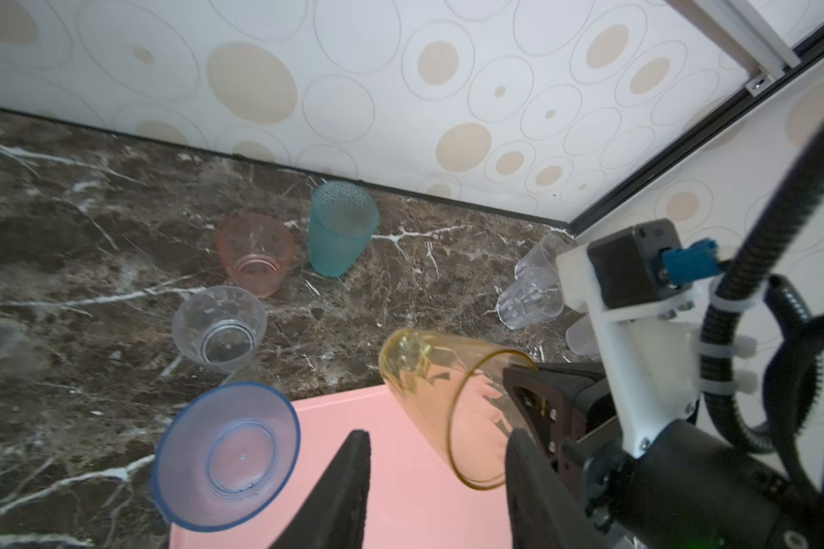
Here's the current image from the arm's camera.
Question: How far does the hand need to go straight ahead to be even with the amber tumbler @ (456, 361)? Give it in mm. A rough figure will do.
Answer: 109 mm

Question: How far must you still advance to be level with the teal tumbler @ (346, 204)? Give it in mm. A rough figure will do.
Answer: 321 mm

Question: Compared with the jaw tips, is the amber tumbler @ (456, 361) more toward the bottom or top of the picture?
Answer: top

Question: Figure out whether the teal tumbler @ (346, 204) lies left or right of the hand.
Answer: left

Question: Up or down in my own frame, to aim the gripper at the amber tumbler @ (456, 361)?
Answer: down

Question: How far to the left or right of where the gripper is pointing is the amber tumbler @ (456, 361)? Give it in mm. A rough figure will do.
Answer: 16 mm right

